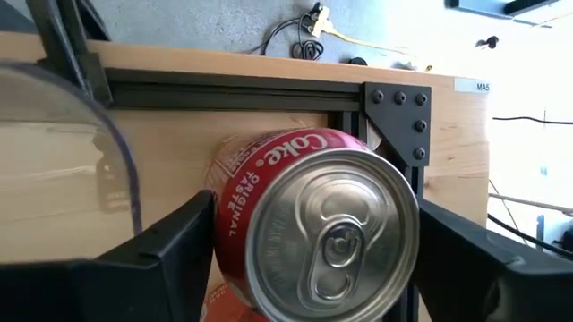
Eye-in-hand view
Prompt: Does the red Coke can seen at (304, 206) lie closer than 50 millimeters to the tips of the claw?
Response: yep

